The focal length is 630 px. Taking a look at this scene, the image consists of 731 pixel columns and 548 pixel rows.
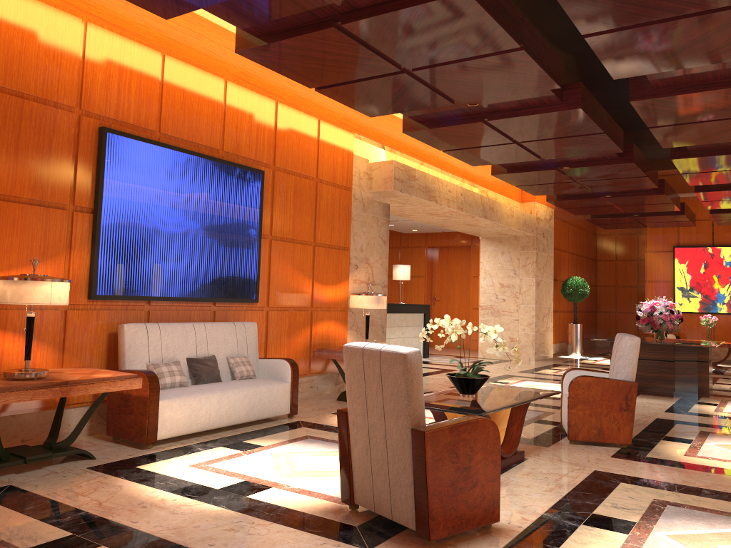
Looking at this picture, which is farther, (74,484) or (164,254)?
(164,254)

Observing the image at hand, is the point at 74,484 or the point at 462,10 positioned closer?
the point at 74,484

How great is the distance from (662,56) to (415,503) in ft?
13.6

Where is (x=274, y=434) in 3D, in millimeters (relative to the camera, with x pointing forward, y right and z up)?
(5547, -798, -1627)

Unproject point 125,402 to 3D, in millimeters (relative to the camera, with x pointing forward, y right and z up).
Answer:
(4984, -1887, -1209)

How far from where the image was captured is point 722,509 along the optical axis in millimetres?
3848

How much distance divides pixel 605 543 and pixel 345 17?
3.87 m

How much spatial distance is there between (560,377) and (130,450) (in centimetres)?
775

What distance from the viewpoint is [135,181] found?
5.57m

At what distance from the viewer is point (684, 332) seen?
16.4 m

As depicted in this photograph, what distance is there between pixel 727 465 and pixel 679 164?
5316mm

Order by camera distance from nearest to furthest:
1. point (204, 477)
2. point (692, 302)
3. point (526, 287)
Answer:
point (204, 477)
point (526, 287)
point (692, 302)

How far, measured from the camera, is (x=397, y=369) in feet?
10.5

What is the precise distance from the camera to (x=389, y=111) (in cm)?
698

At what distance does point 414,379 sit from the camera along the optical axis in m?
3.16

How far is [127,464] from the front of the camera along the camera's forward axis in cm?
441

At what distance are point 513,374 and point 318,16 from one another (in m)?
7.82

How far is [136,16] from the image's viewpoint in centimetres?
571

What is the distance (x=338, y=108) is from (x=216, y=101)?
2216mm

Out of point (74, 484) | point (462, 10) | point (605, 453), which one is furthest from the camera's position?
point (605, 453)

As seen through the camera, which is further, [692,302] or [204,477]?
[692,302]

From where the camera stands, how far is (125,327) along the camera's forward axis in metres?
5.25

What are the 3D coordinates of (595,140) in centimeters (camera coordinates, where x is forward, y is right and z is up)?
(793, 288, 135)
